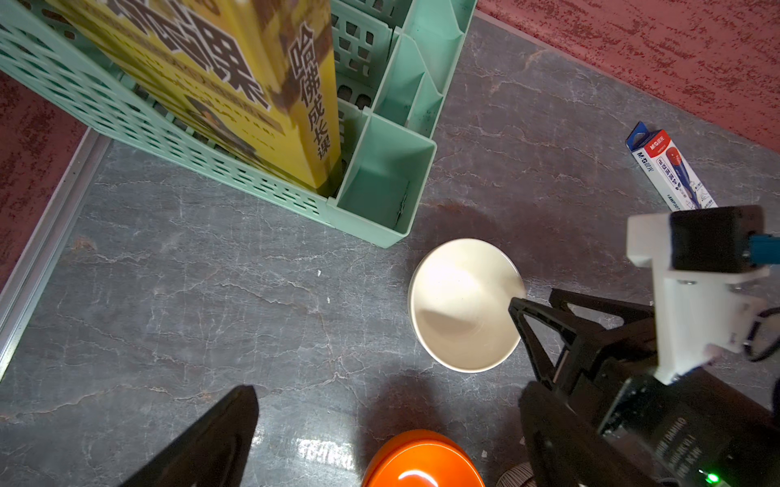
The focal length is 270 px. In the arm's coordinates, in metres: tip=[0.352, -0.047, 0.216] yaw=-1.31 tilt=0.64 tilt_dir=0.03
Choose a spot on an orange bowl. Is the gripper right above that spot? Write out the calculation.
Orange bowl: at (421, 459)
Going straight down, the gripper lands at: (355, 322)
Offset right in the image ~ 0.060 m
Offset up in the image ~ -0.111 m
Image right, in the arm's axes = (cos(yaw), sin(yaw)) = (cos(-1.31), sin(-1.31)) = (0.258, -0.966)
Image up, in the arm's axes = (-sin(yaw), cos(yaw)) = (0.966, 0.258)
Move = offset right * image right + offset up * image up = 0.060 * (0.258, -0.966) + (-0.111) * (0.966, 0.258) = (-0.092, -0.087) m
Goal = tip + move = (0.352, -0.047) + (-0.092, -0.087) = (0.260, -0.134) m
Length of the move = sqrt((-0.092)**2 + (-0.087)**2) = 0.127 m
Lined up (within 0.02 m)? 0.127 >= 0.02, so no
